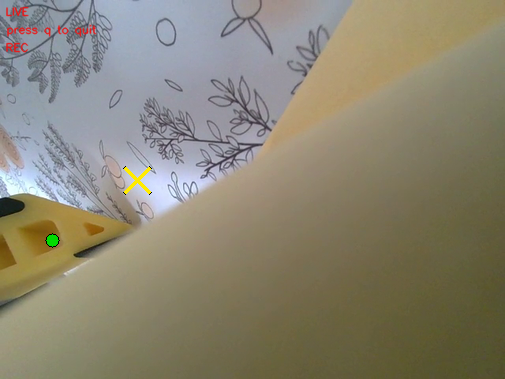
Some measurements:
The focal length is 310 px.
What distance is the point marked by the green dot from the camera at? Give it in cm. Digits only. 10.8
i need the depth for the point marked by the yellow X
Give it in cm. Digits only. 10.5
